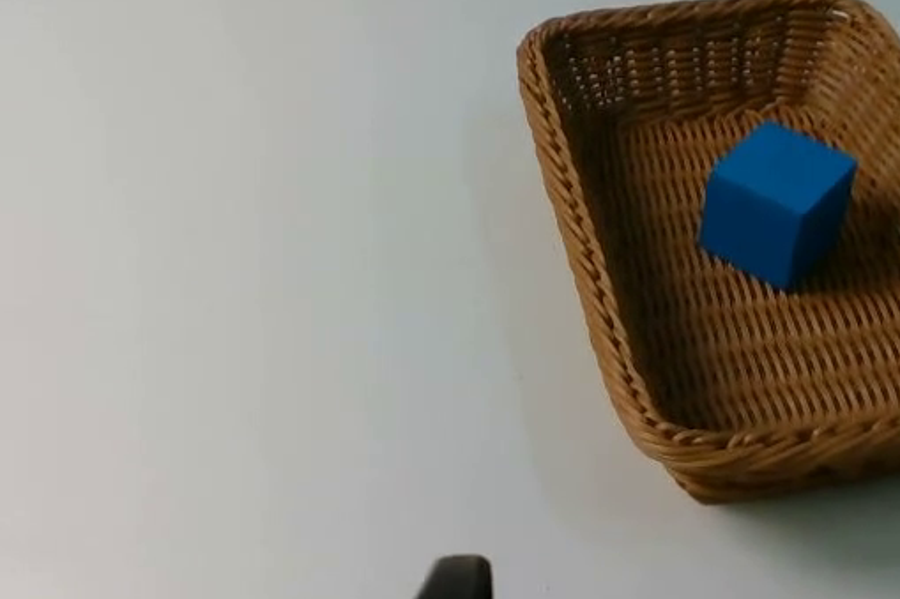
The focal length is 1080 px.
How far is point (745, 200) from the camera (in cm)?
50.6
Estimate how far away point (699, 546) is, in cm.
45.0
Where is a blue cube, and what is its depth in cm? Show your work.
Pixel: (778, 193)
Opposite edges: (743, 271), (807, 137)
Size in the image = sqrt((807 - 743)^2 + (271 - 137)^2) = 148 px
Real size ≈ 7.1 cm
Depth = focal length * real size / size in the image = 1080 * 7.1 / 148 = 51.8 cm
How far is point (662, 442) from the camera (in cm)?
40.5
